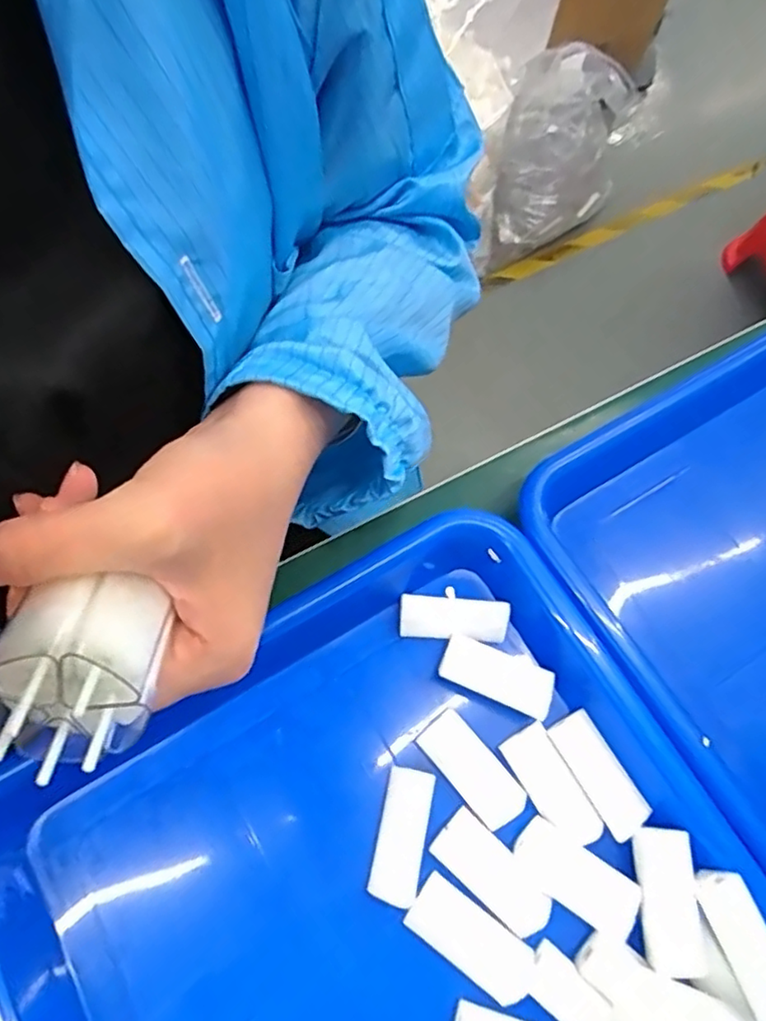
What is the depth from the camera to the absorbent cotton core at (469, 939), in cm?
23.1
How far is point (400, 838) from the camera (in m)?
0.23
